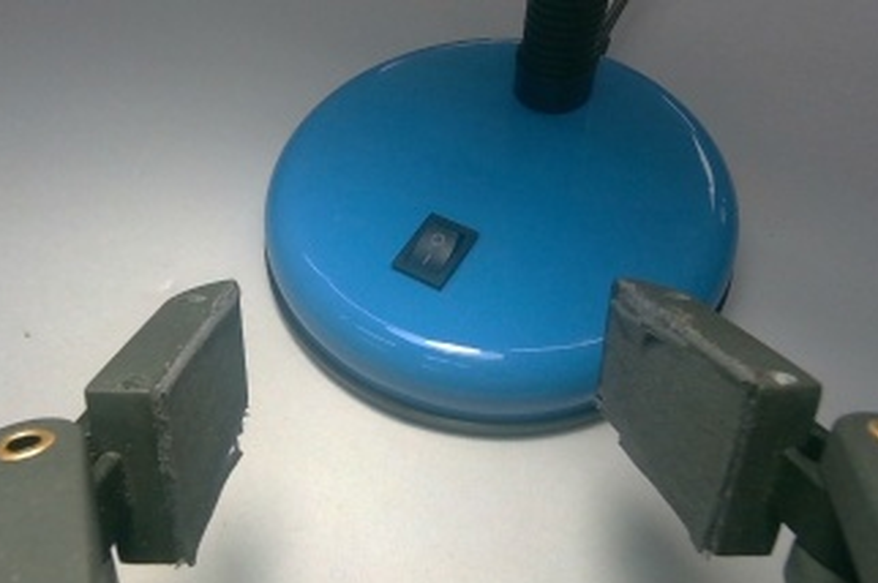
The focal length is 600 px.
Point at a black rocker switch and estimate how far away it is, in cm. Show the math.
Pixel: (432, 246)
Opposite edges: (413, 234), (456, 267)
Size in pixels = sqrt((456 - 413)^2 + (267 - 234)^2) = 54 px
Real size: about 1.5 cm
Distance = focal length * real size / size in pixels = 600 * 1.5 / 54 = 16.7 cm
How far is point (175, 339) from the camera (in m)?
0.081
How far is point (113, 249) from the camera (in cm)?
20.6
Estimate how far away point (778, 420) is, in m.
0.071
